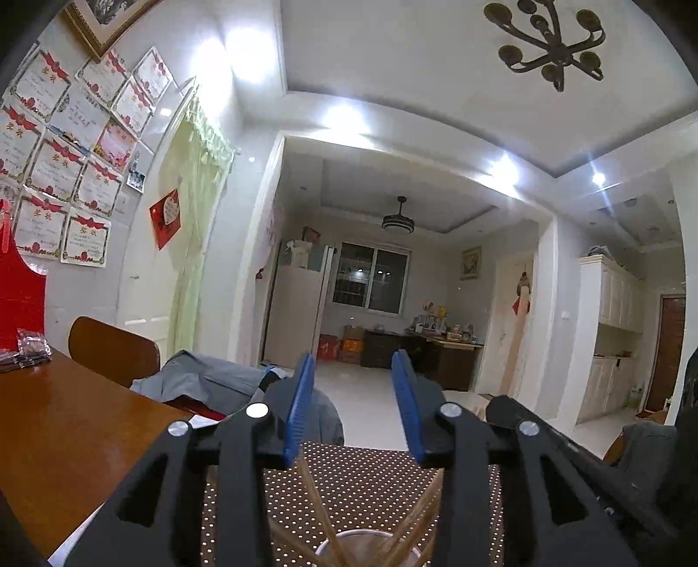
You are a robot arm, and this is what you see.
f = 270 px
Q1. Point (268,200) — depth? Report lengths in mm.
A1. Roughly 2146mm

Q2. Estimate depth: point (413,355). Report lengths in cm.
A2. Roughly 439.4cm

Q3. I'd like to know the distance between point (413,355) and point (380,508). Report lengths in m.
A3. Roughly 4.301m

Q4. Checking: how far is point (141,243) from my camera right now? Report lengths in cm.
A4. Roughly 117.9cm

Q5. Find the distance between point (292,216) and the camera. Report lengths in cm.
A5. Roughly 420.0cm

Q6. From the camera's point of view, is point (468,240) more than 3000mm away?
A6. Yes

